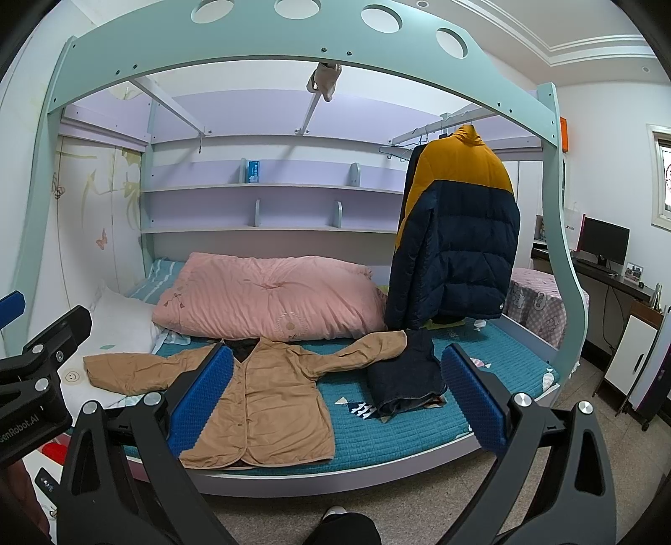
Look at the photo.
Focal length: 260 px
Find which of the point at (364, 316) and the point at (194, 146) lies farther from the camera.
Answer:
The point at (194, 146).
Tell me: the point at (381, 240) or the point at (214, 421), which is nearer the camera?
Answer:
The point at (214, 421).
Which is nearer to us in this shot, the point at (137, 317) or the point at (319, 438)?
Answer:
The point at (319, 438).
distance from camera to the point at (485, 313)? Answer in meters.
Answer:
0.976 m.
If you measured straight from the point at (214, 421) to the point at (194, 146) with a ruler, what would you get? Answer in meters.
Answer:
1.465 m.
